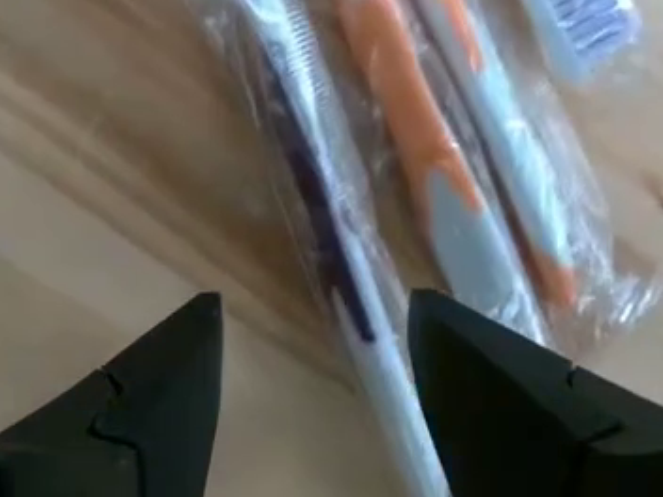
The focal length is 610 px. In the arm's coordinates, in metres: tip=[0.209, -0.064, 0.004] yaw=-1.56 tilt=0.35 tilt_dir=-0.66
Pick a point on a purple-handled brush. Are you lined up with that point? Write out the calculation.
Purple-handled brush: at (317, 204)
Going straight down, the gripper lands at: (294, 284)
Offset right in the picture ≈ 0.003 m
Offset up in the picture ≈ 0.018 m
Picture right, in the arm's axes = (cos(yaw), sin(yaw)) = (cos(-1.56), sin(-1.56)) = (0.011, -1.000)
Picture up, in the arm's axes = (-sin(yaw), cos(yaw)) = (1.000, 0.011)
Move = offset right × picture right + offset up × picture up = 0.003 × (0.011, -1.000) + 0.018 × (1.000, 0.011) = (0.018, -0.003) m
Target = tip + move = (0.209, -0.064) + (0.018, -0.003) = (0.227, -0.067) m
Distance to move = √(0.018² + (-0.003)²) = 0.018 m
Lined up (within 0.02 m)? 0.018 < 0.02, so yes
